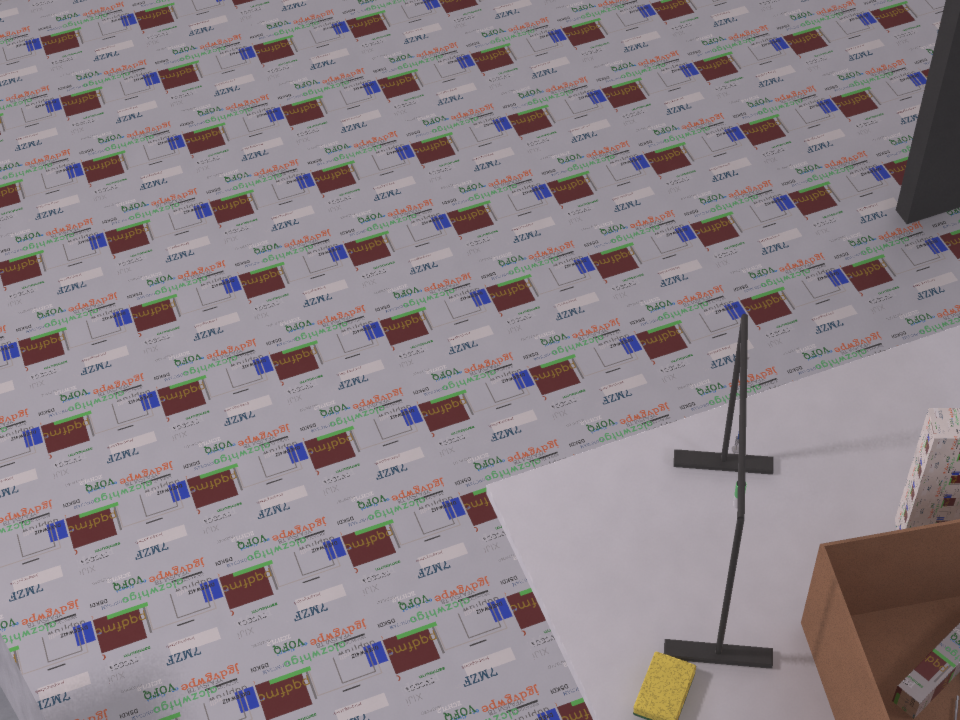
how far away is the sponge located at (x=664, y=688) from the camera in this shot
a. 1.09 m b. 2.36 m c. 5.08 m d. 10.96 m
Answer: b.
Quick one: the spot at pixel (x=731, y=127) nearer the lens than the spot at pixel (x=699, y=715)?
a. No b. Yes
Answer: a.
Which of these is closer to the viewer: the spot at pixel (x=935, y=650) or the spot at pixel (x=159, y=80)?
a. the spot at pixel (x=159, y=80) b. the spot at pixel (x=935, y=650)
Answer: b.
From the camera's point of view, which is nearer: the spot at pixel (x=26, y=98) or the spot at pixel (x=825, y=669)?
a. the spot at pixel (x=26, y=98) b. the spot at pixel (x=825, y=669)
Answer: b.
